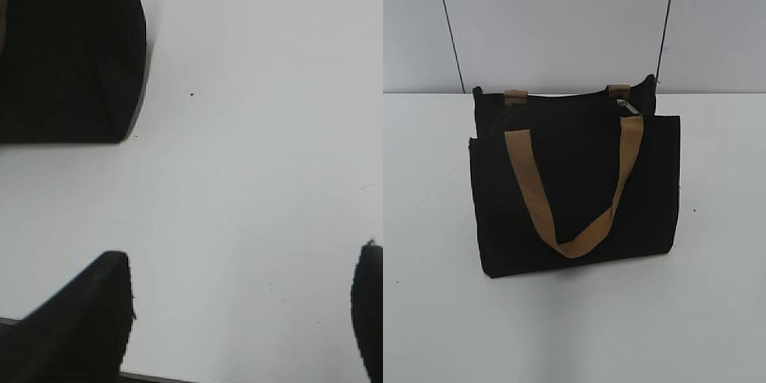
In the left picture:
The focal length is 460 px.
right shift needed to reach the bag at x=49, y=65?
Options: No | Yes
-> No
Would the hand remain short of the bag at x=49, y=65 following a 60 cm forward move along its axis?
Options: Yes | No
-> No
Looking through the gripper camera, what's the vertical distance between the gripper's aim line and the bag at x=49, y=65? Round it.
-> 1 cm up
